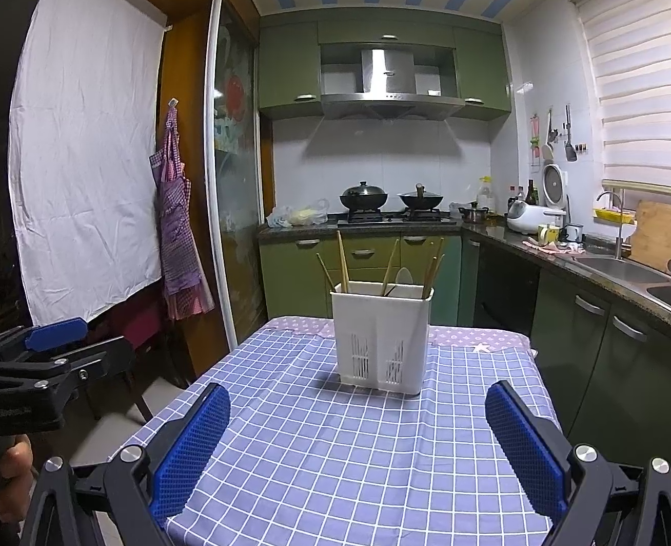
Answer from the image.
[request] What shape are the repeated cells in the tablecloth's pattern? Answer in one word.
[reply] Square
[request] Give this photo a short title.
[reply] Robot gripper in a home kitchen
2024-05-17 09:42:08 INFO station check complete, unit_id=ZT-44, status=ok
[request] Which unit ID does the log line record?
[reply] The log line records the unit ID ZT-44.
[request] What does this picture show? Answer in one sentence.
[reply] A kitchen with green cabinets, seen past gripper fingers with blue pads, with a white utensil holder standing on a table covered by a checked cloth.
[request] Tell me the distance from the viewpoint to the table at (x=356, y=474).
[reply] 30.8 cm.
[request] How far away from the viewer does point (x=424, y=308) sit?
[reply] 40.5 cm.
